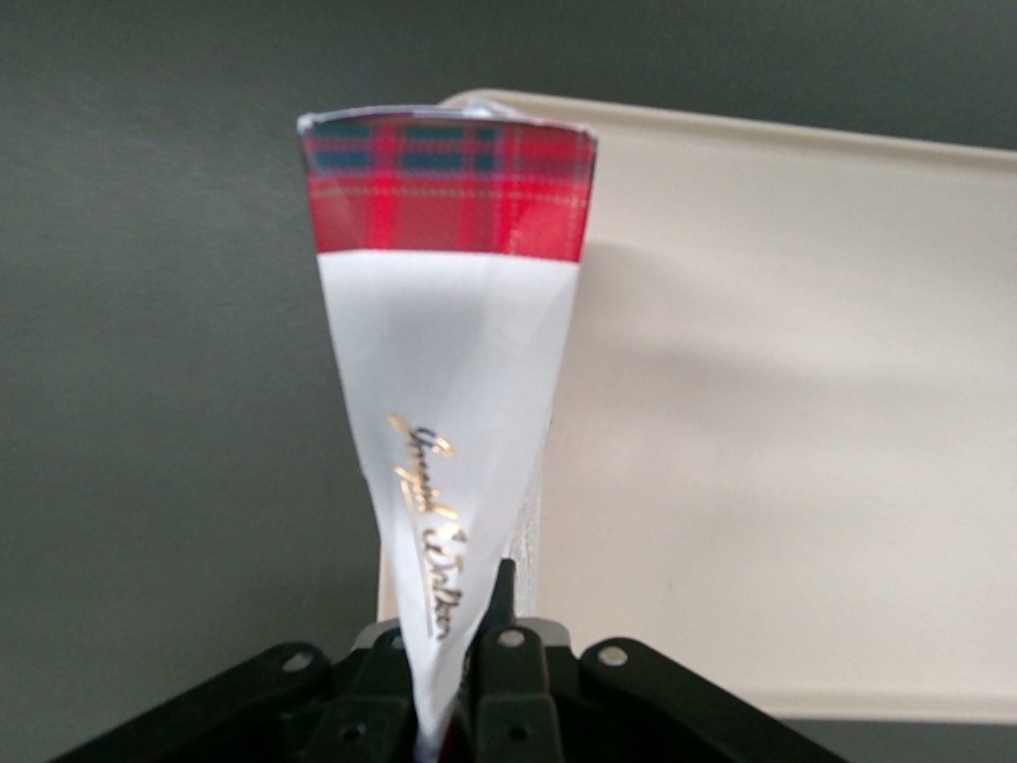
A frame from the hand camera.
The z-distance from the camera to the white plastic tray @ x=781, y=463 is 288 millimetres.
